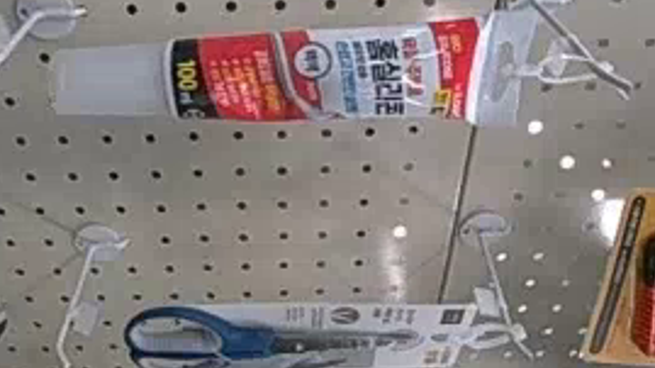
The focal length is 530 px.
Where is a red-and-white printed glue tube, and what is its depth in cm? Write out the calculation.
Location: (376, 71)
Endpoints: (54, 101), (496, 67)
Span in the image = sqrt((496 - 54)^2 + (101 - 67)^2) = 443 px
Physical span ≈ 19.4 cm
Distance from the camera = focal length * physical span / span in the image = 530 * 19.4 / 443 = 23.2 cm
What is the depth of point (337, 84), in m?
0.22
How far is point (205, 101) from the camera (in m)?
0.22
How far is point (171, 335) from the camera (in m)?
0.31
